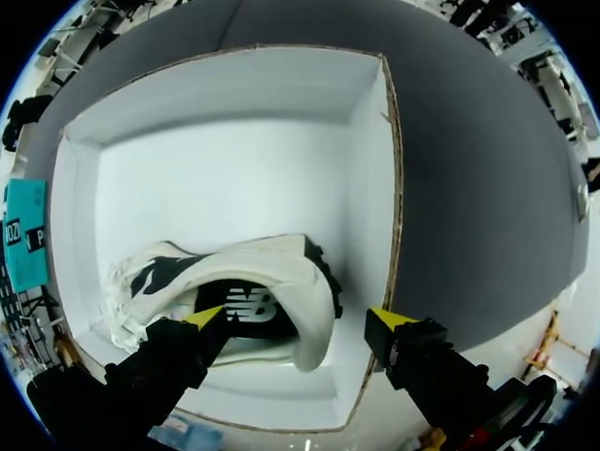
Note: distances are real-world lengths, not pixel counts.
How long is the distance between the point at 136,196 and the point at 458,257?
42.1 cm

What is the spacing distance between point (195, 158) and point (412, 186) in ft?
0.797

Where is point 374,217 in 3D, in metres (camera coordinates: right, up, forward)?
(0.049, 0.005, 0.129)

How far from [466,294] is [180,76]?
40.2cm

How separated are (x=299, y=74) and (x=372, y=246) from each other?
138mm

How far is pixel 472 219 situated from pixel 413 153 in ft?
0.404

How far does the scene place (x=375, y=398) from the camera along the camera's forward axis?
0.684 feet

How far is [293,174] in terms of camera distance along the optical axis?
20.1cm

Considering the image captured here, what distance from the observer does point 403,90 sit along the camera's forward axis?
0.648 feet

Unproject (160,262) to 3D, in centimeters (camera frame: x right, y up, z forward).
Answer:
(-12.2, -3.1, 14.8)

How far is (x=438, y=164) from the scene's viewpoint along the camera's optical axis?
0.658 ft

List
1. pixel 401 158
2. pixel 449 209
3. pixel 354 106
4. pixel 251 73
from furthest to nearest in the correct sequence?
1. pixel 449 209
2. pixel 354 106
3. pixel 251 73
4. pixel 401 158

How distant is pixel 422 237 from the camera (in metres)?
0.203

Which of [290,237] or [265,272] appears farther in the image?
[290,237]

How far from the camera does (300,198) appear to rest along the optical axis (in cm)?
20.2

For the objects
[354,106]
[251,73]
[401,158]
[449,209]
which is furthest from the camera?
[449,209]

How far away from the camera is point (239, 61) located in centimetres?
10.6

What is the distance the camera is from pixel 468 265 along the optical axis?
0.205 m

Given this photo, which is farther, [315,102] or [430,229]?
[430,229]

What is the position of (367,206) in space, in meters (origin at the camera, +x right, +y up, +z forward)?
(0.050, 0.014, 0.147)

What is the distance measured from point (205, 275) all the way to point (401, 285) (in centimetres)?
19.8

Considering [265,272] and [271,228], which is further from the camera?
[271,228]

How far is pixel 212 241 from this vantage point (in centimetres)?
20.4
